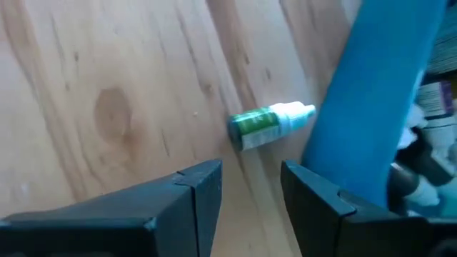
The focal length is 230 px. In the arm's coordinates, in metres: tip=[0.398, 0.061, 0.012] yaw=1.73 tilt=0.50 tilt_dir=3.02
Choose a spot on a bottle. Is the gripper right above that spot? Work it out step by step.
Bottle: at (265, 123)
Where the gripper would land: (246, 165)
Offset right in the picture ≈ 0.006 m
Offset up in the picture ≈ 0.021 m
Picture right, in the arm's axes = (cos(yaw), sin(yaw)) = (cos(1.73), sin(1.73)) = (-0.159, 0.987)
Picture up, in the arm's axes = (-sin(yaw), cos(yaw)) = (-0.987, -0.159)
Move = offset right × picture right + offset up × picture up = 0.006 × (-0.159, 0.987) + 0.021 × (-0.987, -0.159) = (-0.022, 0.003) m
Target = tip + move = (0.398, 0.061) + (-0.022, 0.003) = (0.376, 0.064) m
Distance to move = √((-0.022)² + 0.003²) = 0.022 m
Lined up (within 0.02 m)? 0.022 ≥ 0.02, so no
